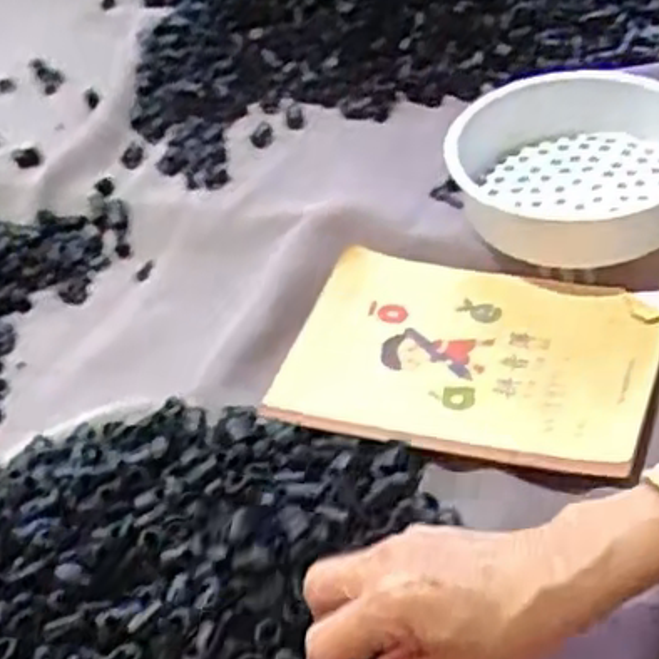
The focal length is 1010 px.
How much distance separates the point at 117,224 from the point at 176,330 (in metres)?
0.112

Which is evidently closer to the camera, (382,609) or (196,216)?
(382,609)

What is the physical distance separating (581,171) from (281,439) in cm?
29.9

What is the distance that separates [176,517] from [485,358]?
0.666 feet

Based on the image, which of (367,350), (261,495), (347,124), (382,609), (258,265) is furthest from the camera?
(347,124)

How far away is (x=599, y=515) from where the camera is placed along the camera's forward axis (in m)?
0.406

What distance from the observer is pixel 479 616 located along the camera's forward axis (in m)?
0.388

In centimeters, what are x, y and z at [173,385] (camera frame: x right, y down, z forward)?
(-9.4, 3.5, 62.6)

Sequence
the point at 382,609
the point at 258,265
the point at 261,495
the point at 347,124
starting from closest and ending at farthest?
the point at 382,609, the point at 261,495, the point at 258,265, the point at 347,124

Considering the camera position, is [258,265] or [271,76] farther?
[271,76]

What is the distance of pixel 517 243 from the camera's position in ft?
2.025

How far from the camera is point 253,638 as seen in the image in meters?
0.438

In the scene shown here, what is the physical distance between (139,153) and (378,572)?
1.530 feet

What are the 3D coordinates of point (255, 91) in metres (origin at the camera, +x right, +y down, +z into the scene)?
(-0.054, -0.180, 0.805)

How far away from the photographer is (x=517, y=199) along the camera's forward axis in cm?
67.9

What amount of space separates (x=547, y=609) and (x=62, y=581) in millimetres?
218

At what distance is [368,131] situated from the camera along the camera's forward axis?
0.770 metres

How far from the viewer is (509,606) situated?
0.387 meters

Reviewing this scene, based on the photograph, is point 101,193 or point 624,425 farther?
point 101,193

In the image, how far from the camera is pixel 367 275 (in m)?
0.643

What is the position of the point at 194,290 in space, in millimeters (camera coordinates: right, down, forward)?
(-88, -25, 690)

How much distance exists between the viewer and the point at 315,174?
730 mm

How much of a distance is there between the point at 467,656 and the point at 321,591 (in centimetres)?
7.3
